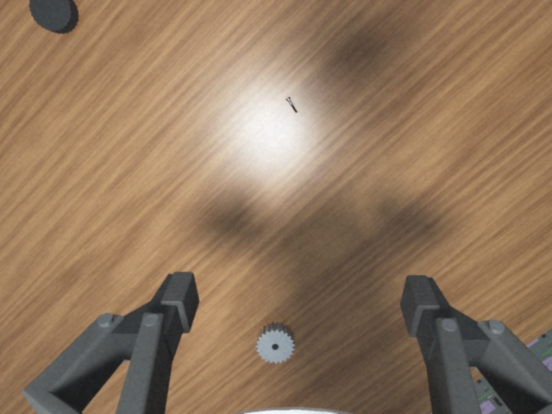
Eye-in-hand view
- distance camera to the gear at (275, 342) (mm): 394
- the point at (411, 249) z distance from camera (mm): 378
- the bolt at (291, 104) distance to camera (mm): 342
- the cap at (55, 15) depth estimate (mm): 323
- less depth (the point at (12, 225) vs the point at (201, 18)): point at (201, 18)
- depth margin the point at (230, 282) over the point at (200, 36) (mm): 62
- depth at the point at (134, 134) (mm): 359
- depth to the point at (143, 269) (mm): 395
